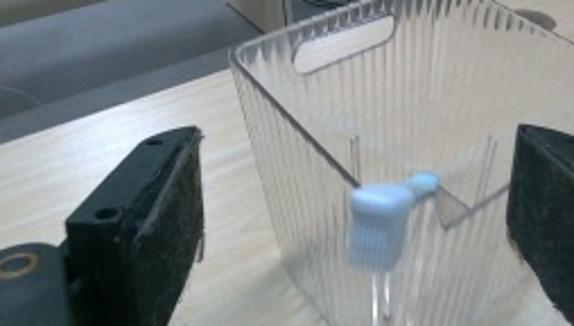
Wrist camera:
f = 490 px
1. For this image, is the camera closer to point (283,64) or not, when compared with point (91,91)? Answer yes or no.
Yes
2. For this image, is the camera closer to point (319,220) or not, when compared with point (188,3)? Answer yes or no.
Yes
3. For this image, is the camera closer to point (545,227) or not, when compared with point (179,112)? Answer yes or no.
Yes
